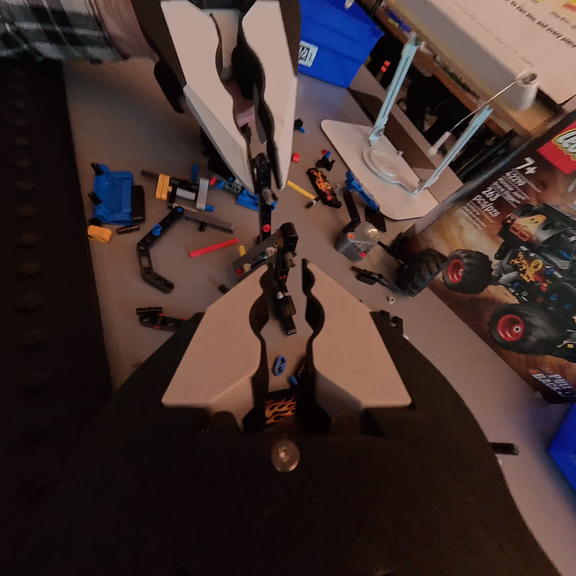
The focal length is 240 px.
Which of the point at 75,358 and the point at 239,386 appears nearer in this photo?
the point at 239,386

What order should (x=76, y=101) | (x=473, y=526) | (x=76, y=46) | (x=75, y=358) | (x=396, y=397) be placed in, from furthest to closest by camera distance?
(x=76, y=101) > (x=76, y=46) > (x=75, y=358) > (x=396, y=397) > (x=473, y=526)

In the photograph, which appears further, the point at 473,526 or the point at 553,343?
the point at 553,343

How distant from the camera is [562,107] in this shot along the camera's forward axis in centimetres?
21.6

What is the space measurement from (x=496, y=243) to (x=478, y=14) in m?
0.250

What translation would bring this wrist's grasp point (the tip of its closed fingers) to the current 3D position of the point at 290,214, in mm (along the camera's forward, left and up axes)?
(128, -3, 71)

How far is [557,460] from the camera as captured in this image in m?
0.246

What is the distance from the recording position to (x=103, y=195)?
0.651 feet

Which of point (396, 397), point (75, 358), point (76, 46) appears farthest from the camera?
point (76, 46)

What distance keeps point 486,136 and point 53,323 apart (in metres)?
2.190

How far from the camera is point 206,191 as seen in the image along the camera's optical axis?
237 mm

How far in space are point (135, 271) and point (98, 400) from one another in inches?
3.62

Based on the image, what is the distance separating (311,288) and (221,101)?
11.9 cm

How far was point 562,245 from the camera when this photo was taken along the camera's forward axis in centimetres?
21.2

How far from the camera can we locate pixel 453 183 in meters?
0.523

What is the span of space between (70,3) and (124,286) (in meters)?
0.204

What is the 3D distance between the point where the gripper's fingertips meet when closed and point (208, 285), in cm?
8.5

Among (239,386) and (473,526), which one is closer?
(473,526)

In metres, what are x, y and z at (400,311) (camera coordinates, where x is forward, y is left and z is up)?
(0.273, -0.128, -0.027)

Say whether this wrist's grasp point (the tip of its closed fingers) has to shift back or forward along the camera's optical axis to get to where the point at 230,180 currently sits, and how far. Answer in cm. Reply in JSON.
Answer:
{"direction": "forward", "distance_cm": 10.4}

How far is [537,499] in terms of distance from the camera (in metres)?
0.225

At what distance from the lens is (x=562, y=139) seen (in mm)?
183

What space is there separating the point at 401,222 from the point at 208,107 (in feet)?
1.041

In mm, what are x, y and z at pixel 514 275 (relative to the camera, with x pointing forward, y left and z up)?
(246, -231, 13)

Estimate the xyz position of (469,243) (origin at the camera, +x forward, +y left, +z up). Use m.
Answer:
(0.257, -0.193, 0.047)

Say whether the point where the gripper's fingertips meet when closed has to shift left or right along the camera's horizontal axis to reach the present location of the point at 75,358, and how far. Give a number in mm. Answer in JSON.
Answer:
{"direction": "left", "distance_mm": 117}

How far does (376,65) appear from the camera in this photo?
218.2 centimetres
